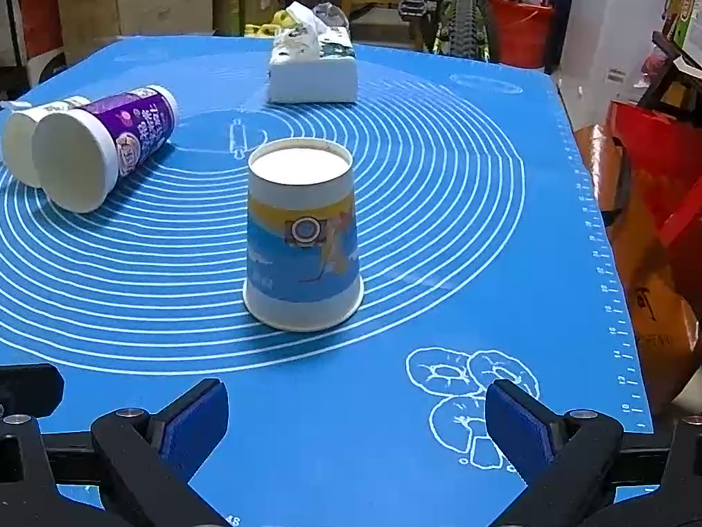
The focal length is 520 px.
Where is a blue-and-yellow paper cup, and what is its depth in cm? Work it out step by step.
Pixel: (302, 283)
Endpoints: (303, 138), (303, 331)
Apparent size = 331 - 138 = 193 px
Actual size ~ 10.1 cm
Depth = focal length * actual size / apparent size = 520 * 10.1 / 193 = 27.2 cm
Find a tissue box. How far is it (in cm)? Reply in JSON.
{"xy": [329, 80], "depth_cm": 50.0}
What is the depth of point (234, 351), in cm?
26.2
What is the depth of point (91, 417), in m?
0.222
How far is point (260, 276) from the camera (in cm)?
26.3
